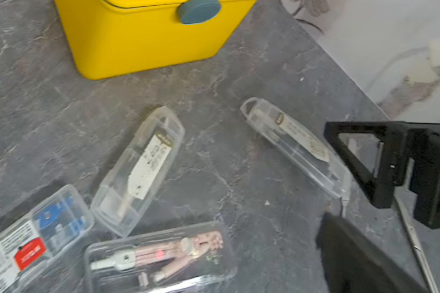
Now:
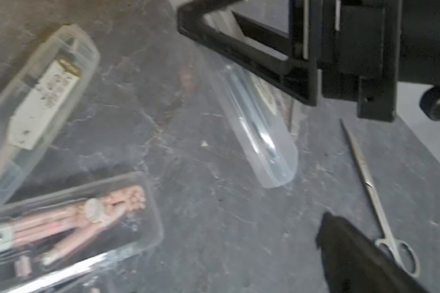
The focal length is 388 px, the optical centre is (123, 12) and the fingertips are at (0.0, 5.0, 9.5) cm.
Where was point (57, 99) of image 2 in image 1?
[158, 164]
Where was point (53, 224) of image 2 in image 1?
[160, 253]
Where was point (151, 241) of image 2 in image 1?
[228, 274]
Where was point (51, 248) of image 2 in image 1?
[160, 269]
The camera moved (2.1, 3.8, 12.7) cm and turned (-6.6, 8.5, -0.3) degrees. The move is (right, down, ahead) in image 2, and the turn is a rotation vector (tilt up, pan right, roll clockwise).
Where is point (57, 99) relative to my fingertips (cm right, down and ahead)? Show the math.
Same point in image 1: (158, 164)
Lens distortion: small
Without the rotation = (158, 164) rotated by (6.6, -8.5, 0.3) degrees = (99, 114)
Parallax in x = 99 - 57 = 42 px
Pixels from centre = 99 - 123 = -24 px
Depth = (focal length * move right - pixels from centre * move ahead) / parallax = (388 * 2.1 - (-24) * 12.7) / 42 = (814.8 - (-304.8)) / 42 = 1119.6 / 42 = 26.7 cm
Right of the camera: about -4.5 cm
Down from the camera: about 5.6 cm
Offset = (right, down, depth) - fingertips = (-4.5, 5.6, 26.7) - (0.0, 5.0, 9.5) = (-4.5, 0.6, 17.2) cm
Is that point where the fingertips would close? no
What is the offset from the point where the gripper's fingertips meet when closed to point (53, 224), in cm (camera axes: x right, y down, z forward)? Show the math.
Same point in image 1: (160, 253)
Lens distortion: small
Without the rotation = (160, 253) rotated by (6.6, -8.5, 0.3) degrees = (101, 194)
Parallax in x = 101 - 53 = 48 px
Pixels from centre = 101 - 123 = -22 px
Depth = (focal length * move right - pixels from centre * move ahead) / parallax = (388 * 2.1 - (-22) * 12.7) / 48 = (814.8 - (-279.4)) / 48 = 1094.2 / 48 = 22.8 cm
Right of the camera: about -4.1 cm
Down from the camera: about 11.8 cm
Offset = (right, down, depth) - fingertips = (-4.1, 11.8, 22.8) - (0.0, 5.0, 9.5) = (-4.1, 6.8, 13.3) cm
Is that point where the fingertips would close? no
